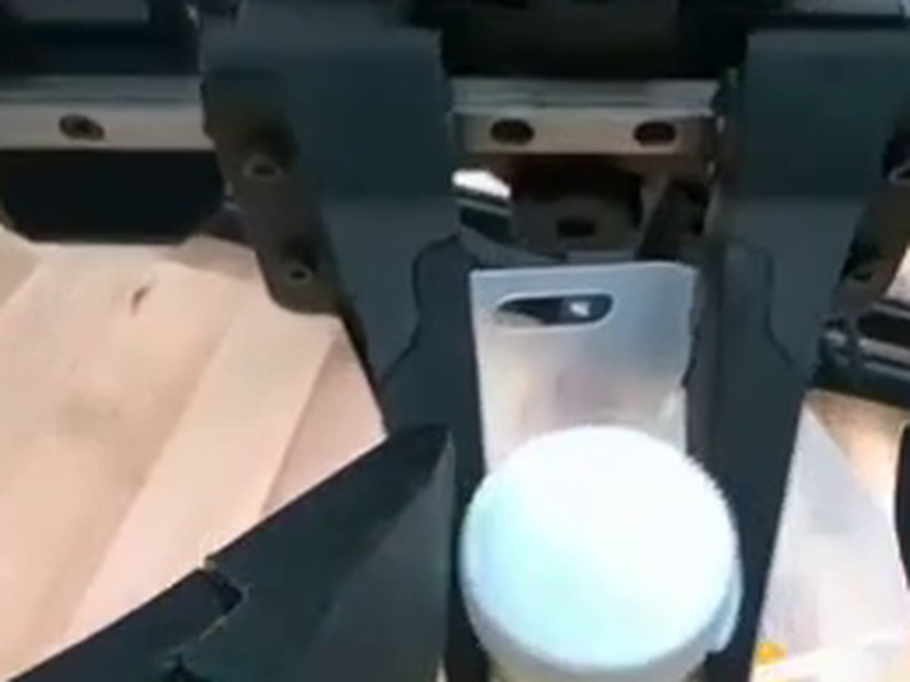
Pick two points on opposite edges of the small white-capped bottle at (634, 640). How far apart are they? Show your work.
Real size ≈ 2.3 cm
Edges: (481, 640), (726, 640)
Size in pixels = 726 − 481 = 245 px
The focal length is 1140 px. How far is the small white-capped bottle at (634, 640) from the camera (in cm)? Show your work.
Distance from the camera = focal length × real size / size in pixels = 1140 × 2.3 / 245 = 10.7 cm
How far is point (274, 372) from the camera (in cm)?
50.1
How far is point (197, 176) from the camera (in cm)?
18.0
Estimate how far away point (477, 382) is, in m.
0.132
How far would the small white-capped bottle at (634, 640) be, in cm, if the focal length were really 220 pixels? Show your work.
Distance from the camera = focal length × real size / size in pixels = 220 × 2.3 / 245 = 2.1 cm
